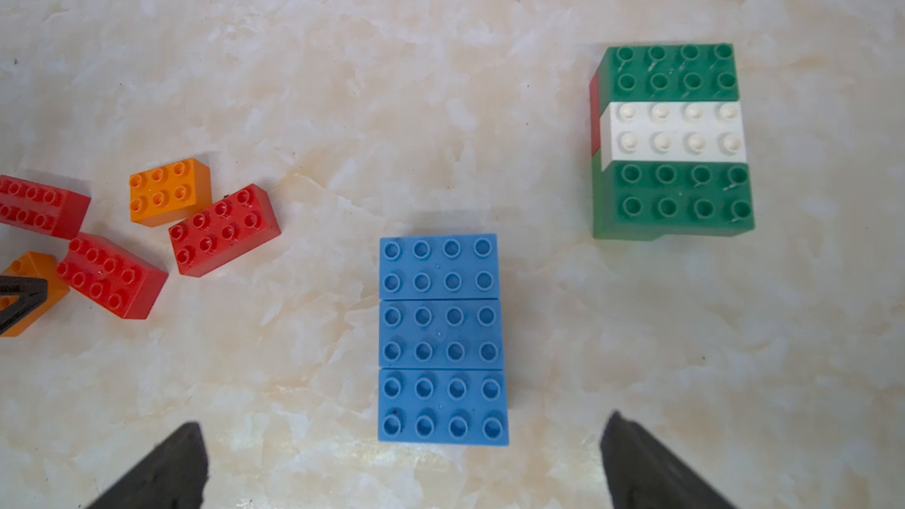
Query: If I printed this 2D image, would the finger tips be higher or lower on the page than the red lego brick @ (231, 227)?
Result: Lower.
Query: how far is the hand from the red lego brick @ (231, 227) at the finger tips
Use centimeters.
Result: 21.1cm.
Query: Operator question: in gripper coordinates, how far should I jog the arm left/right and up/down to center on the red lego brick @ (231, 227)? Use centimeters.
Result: Left by 11.6cm, down by 3.5cm.
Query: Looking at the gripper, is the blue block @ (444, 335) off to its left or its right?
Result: Right.
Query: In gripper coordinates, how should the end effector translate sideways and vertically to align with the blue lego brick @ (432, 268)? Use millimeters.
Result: Right by 10mm, down by 33mm.
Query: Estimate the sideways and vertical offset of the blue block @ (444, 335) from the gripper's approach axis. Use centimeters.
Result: Right by 1.6cm, down by 5.6cm.
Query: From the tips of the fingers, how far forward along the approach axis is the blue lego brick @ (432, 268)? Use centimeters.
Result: 12.5cm.
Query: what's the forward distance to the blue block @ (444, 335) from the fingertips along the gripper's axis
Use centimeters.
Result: 10.3cm.
